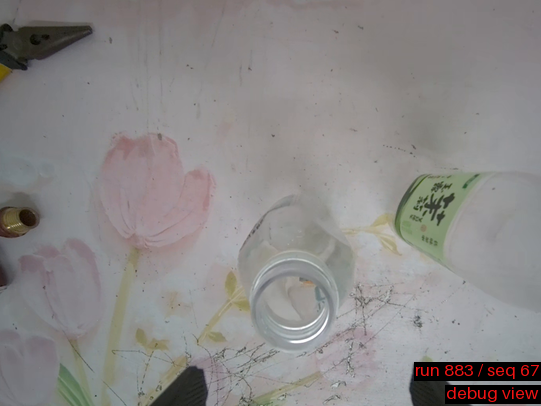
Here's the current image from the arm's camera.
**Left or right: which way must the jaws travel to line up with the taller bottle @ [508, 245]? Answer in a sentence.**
To bring the tool in line with the taller bottle @ [508, 245], nudge it right.

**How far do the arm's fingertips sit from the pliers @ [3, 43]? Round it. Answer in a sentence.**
The Euclidean distance from the gripper fingertips to the pliers @ [3, 43] is 0.36 meters.

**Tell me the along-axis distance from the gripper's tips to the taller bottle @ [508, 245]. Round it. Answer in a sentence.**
Only counting the approach direction, the taller bottle @ [508, 245] is forward of the fingertip plane by 0.04 meters.

